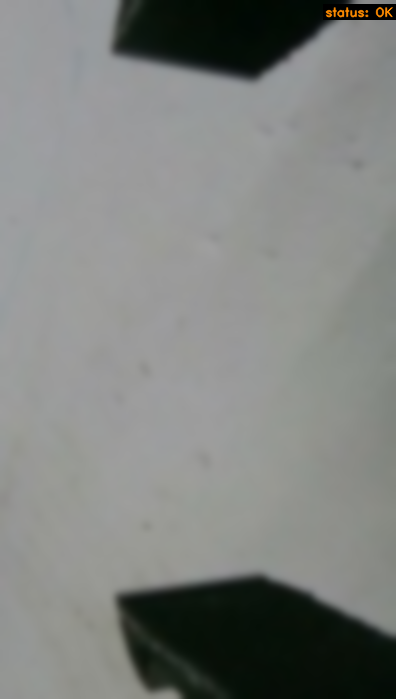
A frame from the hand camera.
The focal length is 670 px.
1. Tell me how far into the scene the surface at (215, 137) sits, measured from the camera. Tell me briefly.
Approximately 17.1cm.
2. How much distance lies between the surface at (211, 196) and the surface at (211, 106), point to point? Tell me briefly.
approx 2.2cm
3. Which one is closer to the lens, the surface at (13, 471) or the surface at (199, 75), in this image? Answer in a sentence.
The surface at (199, 75) is nearer.
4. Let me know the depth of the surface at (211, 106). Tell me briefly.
17.2cm from the camera.
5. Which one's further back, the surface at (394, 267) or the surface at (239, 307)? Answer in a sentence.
It would be the surface at (239, 307).
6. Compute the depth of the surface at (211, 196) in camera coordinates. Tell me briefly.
About 17.2cm.
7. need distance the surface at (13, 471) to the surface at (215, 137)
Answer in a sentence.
That's roughly 14.0cm.
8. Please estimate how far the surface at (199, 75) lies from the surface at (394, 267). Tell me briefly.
Just about 7.7cm.
